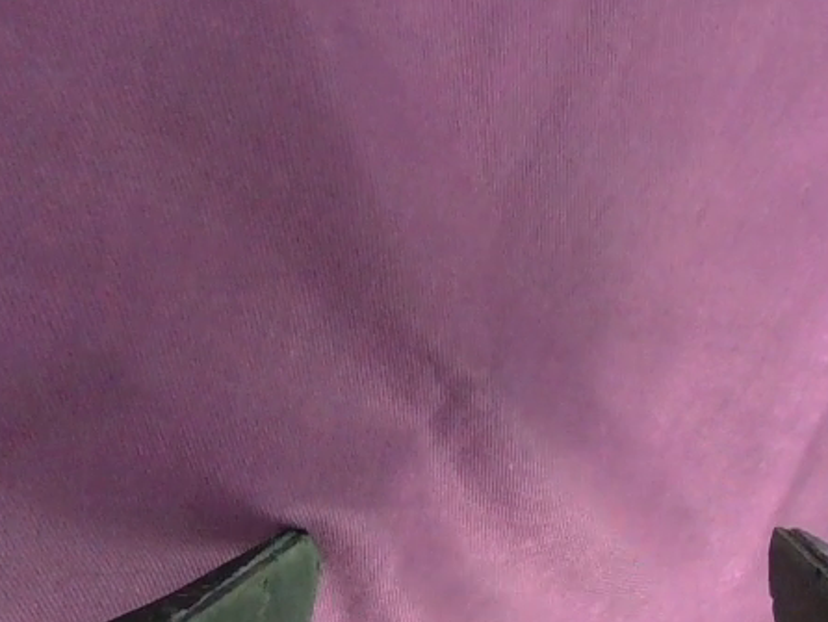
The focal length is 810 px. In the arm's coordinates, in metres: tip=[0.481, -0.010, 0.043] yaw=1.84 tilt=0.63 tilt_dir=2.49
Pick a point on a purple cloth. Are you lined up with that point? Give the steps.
Purple cloth: at (479, 279)
Spot straight below the gripper: (480, 480)
Offset right in the picture ≈ 0.001 m
Offset up in the picture ≈ 0.043 m
Picture right, in the arm's axes = (cos(yaw), sin(yaw)) = (cos(1.84), sin(1.84)) = (-0.266, 0.964)
Picture up, in the arm's axes = (-sin(yaw), cos(yaw)) = (-0.964, -0.266)
Move = offset right × picture right + offset up × picture up = 0.001 × (-0.266, 0.964) + 0.043 × (-0.964, -0.266) = (-0.042, -0.010) m
New position = tip + move = (0.481, -0.010) + (-0.042, -0.010) = (0.439, -0.020) m
Distance to move = √((-0.042)² + (-0.010)²) = 0.043 m
Lined up (within 0.02 m)? 0.043 ≥ 0.02, so no
